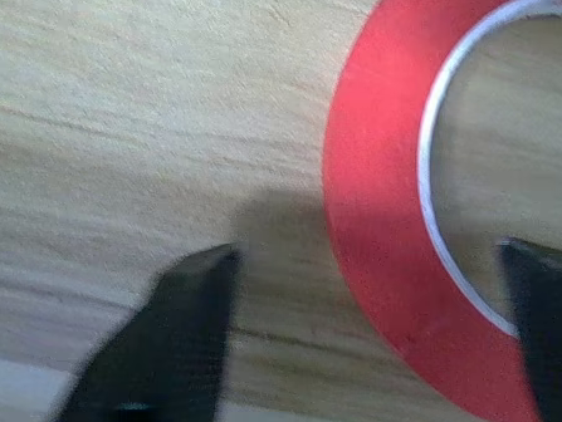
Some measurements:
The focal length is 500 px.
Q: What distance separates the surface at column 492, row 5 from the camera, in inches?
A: approx. 4.0 in
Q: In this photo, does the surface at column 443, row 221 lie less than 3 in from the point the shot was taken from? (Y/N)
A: N
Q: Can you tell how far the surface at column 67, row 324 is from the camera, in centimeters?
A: approx. 10.7 cm
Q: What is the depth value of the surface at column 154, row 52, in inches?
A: approx. 4.2 in
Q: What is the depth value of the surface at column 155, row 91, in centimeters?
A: approx. 10.8 cm
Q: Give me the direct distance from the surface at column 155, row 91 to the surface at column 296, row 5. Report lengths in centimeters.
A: approx. 3.6 cm
